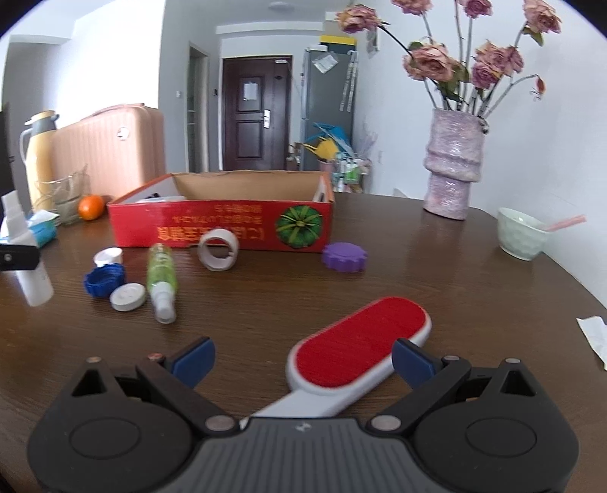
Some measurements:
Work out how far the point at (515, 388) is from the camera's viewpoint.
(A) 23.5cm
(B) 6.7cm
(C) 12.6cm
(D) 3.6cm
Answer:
(B) 6.7cm
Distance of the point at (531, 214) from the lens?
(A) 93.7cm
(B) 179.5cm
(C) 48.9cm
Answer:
(C) 48.9cm
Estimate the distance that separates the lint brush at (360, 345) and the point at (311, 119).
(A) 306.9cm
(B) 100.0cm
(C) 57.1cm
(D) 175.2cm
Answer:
(A) 306.9cm
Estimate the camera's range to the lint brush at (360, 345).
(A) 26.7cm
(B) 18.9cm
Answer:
(B) 18.9cm
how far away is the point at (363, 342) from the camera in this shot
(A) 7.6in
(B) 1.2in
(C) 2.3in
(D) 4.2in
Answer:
(A) 7.6in
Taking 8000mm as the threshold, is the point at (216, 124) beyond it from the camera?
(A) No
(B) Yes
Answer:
(A) No
